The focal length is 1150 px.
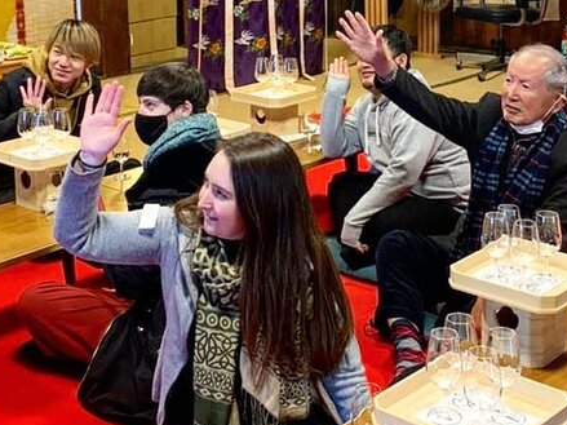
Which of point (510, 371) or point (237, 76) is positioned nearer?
point (510, 371)

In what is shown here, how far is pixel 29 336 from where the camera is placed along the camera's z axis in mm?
4127

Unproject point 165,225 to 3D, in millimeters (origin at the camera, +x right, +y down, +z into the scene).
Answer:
(-261, 29, 2564)

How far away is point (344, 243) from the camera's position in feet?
15.2

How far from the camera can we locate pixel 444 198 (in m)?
4.39

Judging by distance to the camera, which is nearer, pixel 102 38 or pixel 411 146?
pixel 411 146

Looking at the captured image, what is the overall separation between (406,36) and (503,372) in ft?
7.93

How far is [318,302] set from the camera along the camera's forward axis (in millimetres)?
2485

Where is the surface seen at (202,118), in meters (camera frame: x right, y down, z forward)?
(-0.23, -0.27, 3.33)

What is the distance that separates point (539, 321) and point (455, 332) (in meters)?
0.58

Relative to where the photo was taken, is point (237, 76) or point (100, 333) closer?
point (100, 333)

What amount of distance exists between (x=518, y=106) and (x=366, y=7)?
583 cm

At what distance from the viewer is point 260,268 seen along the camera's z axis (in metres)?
2.43

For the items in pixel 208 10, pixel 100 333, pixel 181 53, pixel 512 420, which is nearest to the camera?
pixel 512 420

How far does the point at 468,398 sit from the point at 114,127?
3.02ft

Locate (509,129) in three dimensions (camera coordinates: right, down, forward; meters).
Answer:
(0.70, -0.26, 3.53)

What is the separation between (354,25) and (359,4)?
5831 millimetres

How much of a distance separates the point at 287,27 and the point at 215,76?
0.81m

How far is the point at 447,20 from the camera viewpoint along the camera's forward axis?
9.95m

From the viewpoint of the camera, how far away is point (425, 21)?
9.56 metres

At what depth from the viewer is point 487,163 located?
3.55m

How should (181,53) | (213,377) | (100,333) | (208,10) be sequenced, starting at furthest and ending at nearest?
(181,53) > (208,10) > (100,333) > (213,377)

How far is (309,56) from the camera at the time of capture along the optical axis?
8.94m
